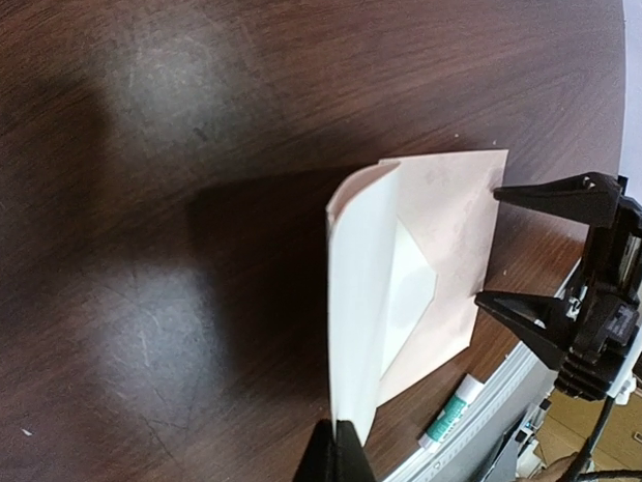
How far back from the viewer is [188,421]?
0.136m

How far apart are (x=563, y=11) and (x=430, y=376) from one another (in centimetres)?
32.5

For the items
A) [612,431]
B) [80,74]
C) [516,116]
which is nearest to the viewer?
[80,74]

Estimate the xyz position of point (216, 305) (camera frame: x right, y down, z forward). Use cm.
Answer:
(-3.9, 2.4, 12.6)

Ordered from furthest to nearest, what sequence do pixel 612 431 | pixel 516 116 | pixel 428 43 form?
pixel 612 431, pixel 516 116, pixel 428 43

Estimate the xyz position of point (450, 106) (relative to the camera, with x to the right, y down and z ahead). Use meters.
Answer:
(0.065, -0.068, 0.159)

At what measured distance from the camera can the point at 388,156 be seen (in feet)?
0.485

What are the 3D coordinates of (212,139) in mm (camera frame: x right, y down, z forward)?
(-35, -33, 105)

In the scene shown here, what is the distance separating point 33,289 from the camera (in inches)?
3.35

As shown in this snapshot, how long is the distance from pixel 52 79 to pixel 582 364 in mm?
207

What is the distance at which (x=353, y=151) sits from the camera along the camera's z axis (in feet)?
0.449

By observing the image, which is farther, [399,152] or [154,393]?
[399,152]

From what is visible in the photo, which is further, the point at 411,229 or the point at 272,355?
the point at 411,229

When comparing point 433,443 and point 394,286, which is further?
point 433,443

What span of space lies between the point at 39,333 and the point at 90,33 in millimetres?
96

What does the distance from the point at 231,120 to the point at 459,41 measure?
0.124 m

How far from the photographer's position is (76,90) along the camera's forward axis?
7.6 cm

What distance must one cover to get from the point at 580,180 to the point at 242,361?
22.4 cm

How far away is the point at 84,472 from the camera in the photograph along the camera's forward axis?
11.1cm

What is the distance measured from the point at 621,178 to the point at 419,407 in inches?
24.42

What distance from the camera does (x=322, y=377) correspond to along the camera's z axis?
0.174m

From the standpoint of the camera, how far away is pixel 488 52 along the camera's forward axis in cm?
16.2

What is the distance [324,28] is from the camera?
0.111 m
